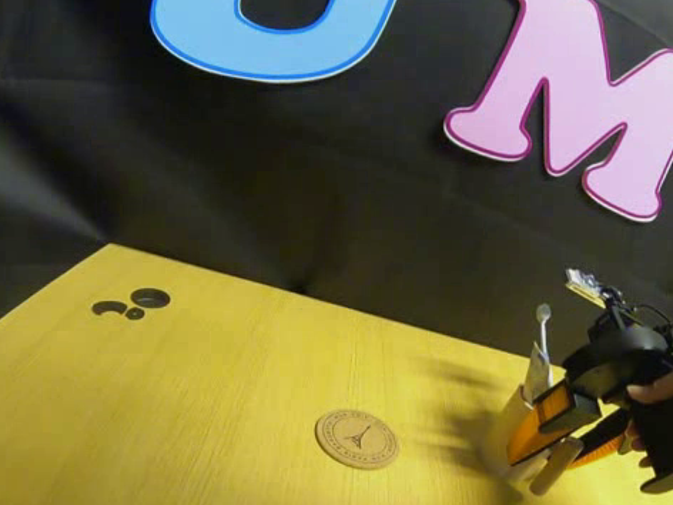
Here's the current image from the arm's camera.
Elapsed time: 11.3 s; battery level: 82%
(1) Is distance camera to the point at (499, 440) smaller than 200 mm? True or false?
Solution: False.
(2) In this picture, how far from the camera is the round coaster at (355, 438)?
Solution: 429 mm.
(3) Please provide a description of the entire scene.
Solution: A light wooden tabletop stands before a dark backdrop, on which parts of a large blue letter and a large pink letter are visible. A round brown coaster with a tower design lies on the table, and a few dark openings appear near its far left corner. On the right, a hand holds a black device close to a container with several items in it.
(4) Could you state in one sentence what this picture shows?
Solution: The picture shows a wooden table with a round coaster on it, a hand holding a black device at the right, and large colourful letters on a dark backdrop.
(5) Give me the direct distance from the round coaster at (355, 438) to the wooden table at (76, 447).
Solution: 274 mm.
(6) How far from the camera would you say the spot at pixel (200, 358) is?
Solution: 487 mm.
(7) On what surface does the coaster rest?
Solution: A light wooden tabletop.
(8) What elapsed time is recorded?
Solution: 11.3 s
